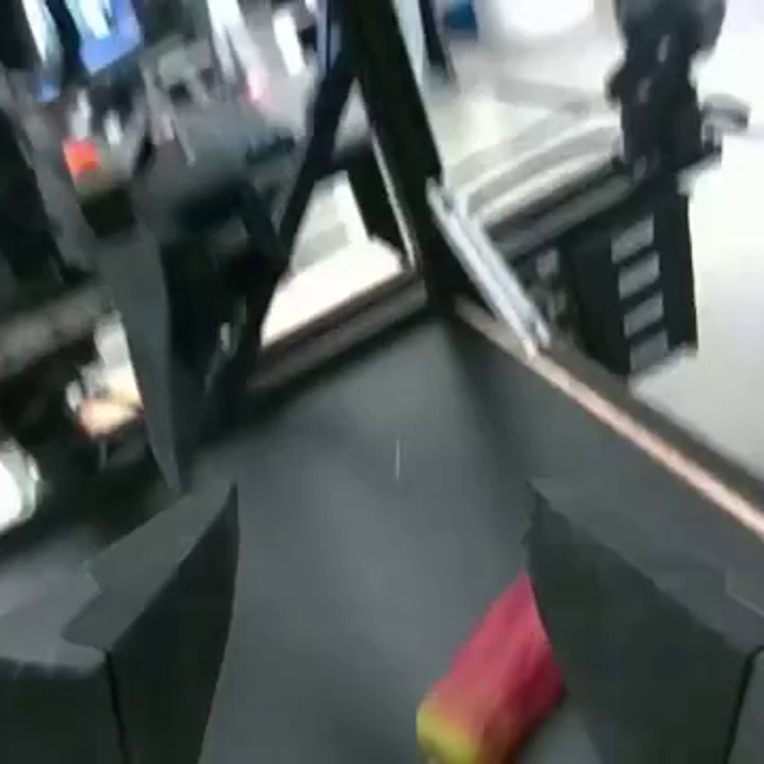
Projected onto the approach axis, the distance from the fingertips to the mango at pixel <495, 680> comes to 13.3 centimetres.
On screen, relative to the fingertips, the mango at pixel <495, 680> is lower.
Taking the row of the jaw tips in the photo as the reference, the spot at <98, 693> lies below it.
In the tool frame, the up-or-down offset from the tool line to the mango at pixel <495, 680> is 15.9 centimetres down.
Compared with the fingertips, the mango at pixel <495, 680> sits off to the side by 6.3 centimetres to the right.
